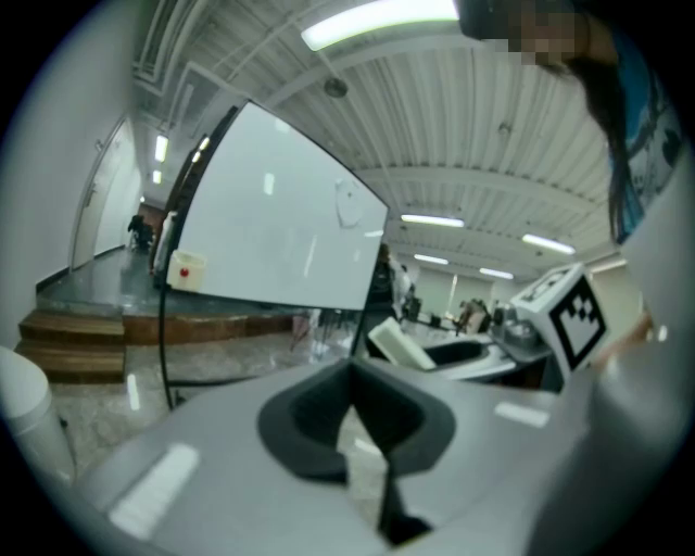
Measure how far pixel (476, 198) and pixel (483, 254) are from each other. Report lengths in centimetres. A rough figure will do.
260 cm or so.
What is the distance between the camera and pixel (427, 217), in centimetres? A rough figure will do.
293 cm.
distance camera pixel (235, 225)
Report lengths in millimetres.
About 592 mm.
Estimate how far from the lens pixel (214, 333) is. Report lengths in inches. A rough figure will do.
I'd say 58 in.
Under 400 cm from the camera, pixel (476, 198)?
Yes
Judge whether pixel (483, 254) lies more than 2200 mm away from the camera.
Yes
